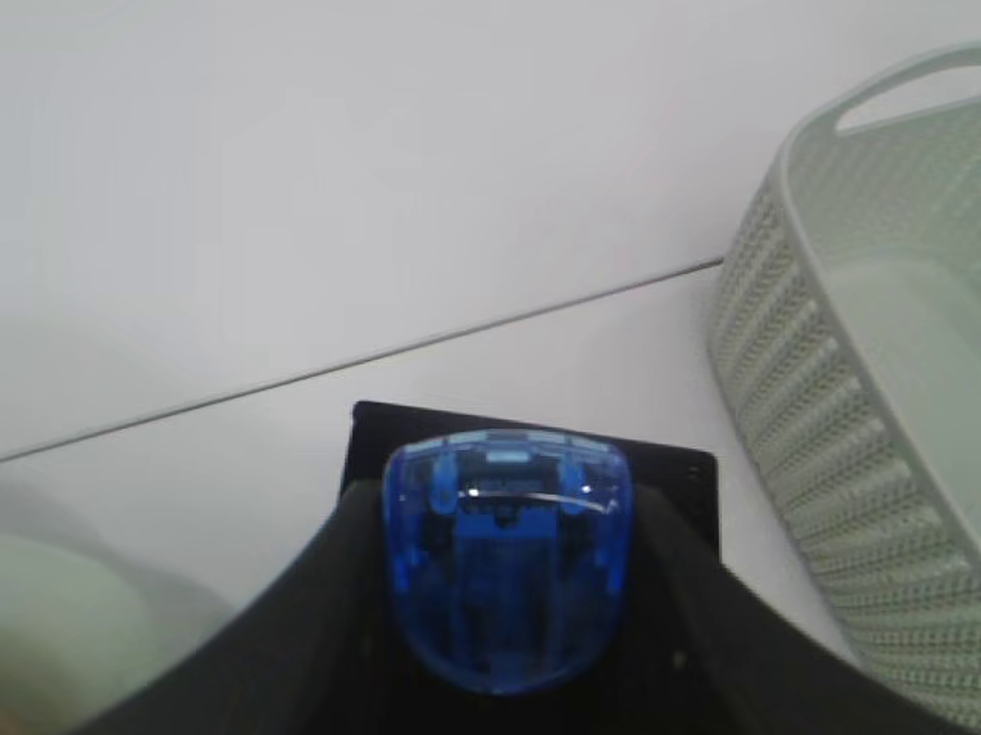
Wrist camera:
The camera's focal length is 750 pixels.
| breadth of the blue pencil sharpener at (505, 559) (centimetres) | 3.3 |
